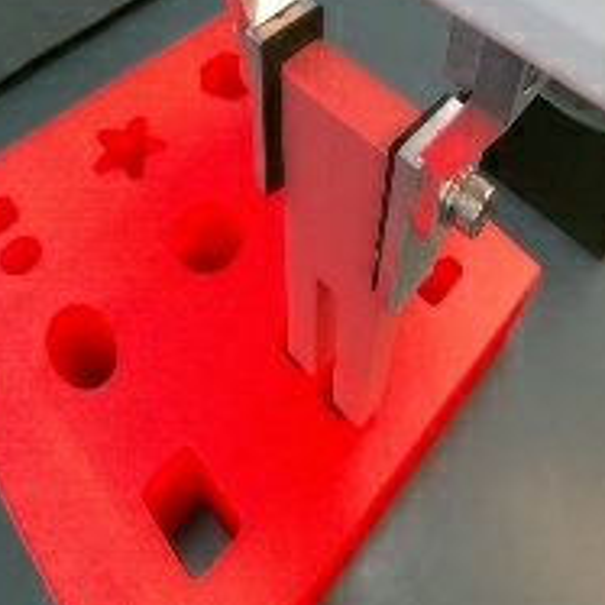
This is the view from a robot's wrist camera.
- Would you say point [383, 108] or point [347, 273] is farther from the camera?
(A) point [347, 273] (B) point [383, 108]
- A
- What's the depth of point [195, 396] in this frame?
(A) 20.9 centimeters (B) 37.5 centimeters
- A
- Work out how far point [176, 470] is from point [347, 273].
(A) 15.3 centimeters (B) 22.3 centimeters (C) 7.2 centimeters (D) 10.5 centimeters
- D
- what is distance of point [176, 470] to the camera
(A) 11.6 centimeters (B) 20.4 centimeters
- B
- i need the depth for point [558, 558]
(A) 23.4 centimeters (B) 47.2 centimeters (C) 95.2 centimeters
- A
